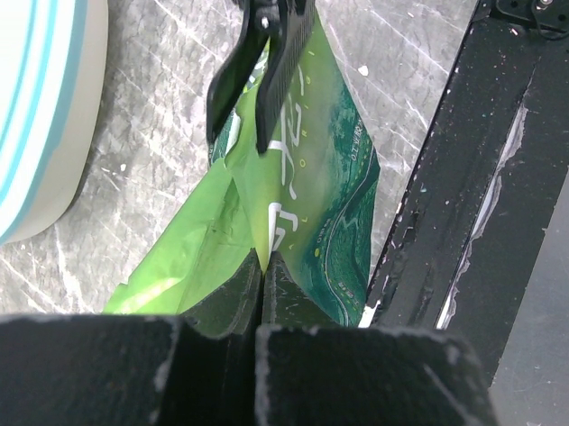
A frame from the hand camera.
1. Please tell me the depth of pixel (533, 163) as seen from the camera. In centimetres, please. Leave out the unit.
29.6
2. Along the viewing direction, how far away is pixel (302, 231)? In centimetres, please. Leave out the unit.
16.4
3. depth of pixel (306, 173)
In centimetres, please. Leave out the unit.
16.1
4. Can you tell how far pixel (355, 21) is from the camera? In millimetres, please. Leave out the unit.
327
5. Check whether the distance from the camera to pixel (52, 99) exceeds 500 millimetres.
No.
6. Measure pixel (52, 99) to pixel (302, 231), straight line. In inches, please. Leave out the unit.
8.5
